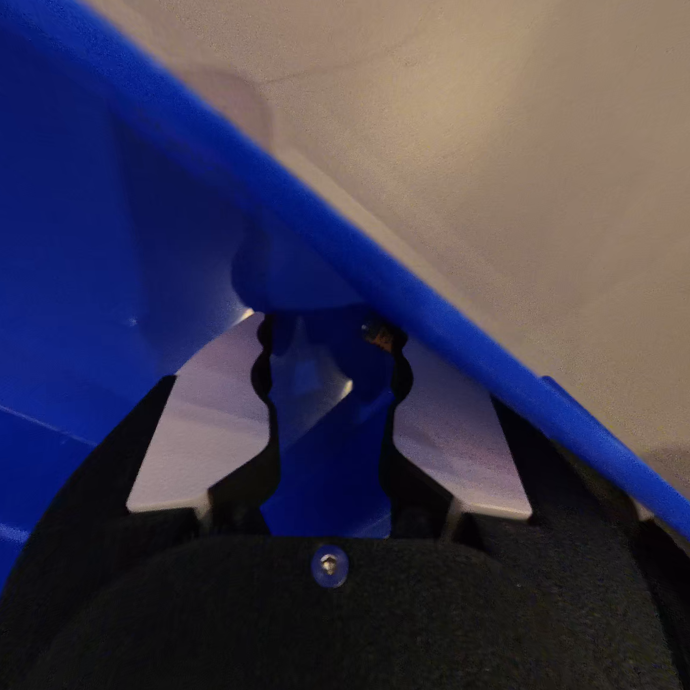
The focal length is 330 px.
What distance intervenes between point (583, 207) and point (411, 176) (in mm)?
68

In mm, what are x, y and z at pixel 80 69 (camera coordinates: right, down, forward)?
(-81, -84, 94)

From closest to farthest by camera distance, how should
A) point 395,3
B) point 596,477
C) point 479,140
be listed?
point 395,3 → point 479,140 → point 596,477

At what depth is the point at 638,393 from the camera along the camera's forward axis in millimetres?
184

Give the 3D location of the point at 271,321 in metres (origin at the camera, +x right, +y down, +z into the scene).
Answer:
(-0.031, -0.010, 0.133)

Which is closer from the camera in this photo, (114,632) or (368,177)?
(114,632)

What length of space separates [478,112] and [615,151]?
0.05 m

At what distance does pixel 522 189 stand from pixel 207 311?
0.14 m

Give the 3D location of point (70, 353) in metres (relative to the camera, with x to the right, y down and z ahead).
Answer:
(-0.131, 0.004, 0.151)

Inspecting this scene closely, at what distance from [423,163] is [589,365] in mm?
134

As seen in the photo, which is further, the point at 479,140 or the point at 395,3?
the point at 479,140

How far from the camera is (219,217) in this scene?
121 millimetres

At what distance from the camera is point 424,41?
0.321ft

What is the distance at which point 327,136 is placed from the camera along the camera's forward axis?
0.11 meters

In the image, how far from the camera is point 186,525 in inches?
2.36

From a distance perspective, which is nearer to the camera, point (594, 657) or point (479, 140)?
point (594, 657)

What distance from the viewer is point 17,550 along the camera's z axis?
0.462 ft

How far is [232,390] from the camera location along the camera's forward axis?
86mm

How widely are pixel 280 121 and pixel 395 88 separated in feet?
0.13

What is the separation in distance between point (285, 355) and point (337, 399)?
3.8 centimetres

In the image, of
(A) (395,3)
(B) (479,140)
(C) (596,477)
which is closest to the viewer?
(A) (395,3)

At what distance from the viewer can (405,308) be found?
0.156ft

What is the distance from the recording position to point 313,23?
0.308 ft
